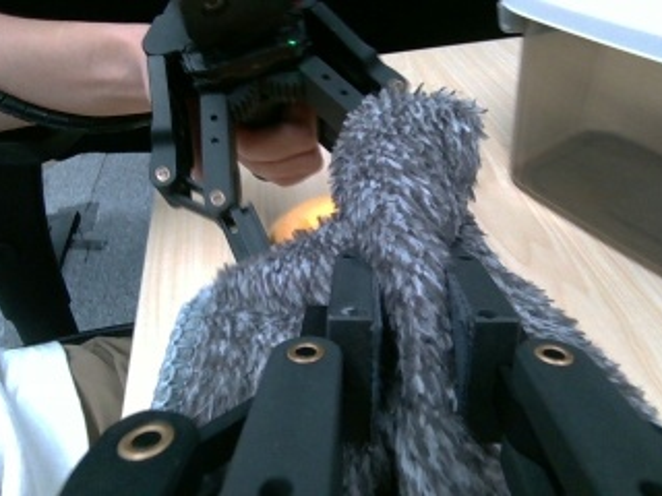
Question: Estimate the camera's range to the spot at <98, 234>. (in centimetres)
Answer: 139.4 cm.

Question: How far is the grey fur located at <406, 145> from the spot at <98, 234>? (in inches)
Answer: Around 57.9 in.

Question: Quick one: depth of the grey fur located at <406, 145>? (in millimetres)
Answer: I'd say 109 mm.

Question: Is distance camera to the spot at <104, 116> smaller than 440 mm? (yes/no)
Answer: yes

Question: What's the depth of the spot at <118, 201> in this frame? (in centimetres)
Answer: Maybe 150.6 cm.

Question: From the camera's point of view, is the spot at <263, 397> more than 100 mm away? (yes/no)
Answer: no

